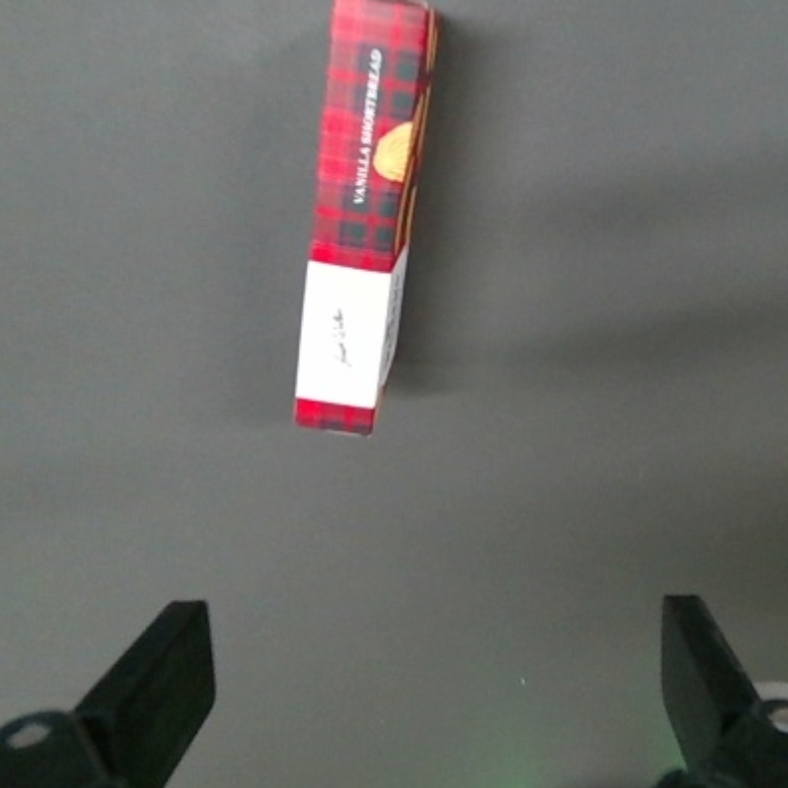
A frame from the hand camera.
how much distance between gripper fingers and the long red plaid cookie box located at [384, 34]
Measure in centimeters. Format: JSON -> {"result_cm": 25.3}
